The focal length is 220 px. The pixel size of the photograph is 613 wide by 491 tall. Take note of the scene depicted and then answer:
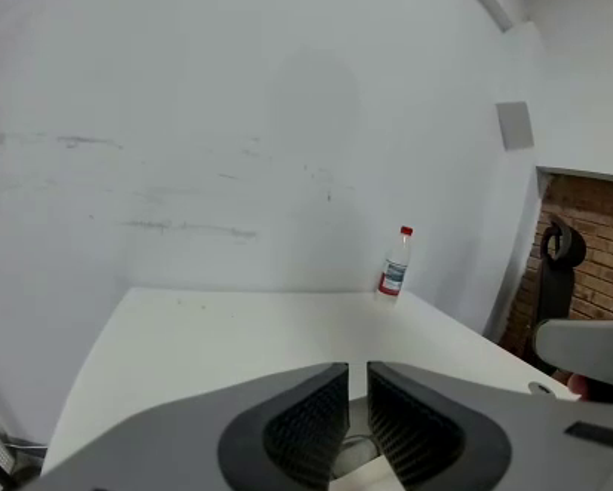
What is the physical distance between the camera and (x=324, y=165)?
537mm

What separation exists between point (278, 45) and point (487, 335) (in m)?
1.413

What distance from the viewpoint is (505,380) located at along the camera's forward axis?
29.2 centimetres

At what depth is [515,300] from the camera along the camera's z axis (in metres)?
0.819

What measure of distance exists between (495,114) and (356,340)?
44.04 inches

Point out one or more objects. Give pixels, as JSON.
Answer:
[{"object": "case", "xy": [355, 451]}]

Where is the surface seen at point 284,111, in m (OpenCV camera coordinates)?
(-0.060, -0.302, 0.473)

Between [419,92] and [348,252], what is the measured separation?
21.97 inches

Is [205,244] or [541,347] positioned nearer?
[541,347]

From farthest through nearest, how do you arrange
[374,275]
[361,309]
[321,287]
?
[374,275] → [321,287] → [361,309]

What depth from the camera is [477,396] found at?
1.97 inches

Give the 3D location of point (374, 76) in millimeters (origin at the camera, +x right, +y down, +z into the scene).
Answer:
(165, -468, 506)

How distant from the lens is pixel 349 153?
54.8 cm

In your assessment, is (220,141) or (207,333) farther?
(220,141)

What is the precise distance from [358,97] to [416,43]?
12.77 inches

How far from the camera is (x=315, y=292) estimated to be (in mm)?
607

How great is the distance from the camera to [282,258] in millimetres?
563

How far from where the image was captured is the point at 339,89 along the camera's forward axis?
49.2 cm
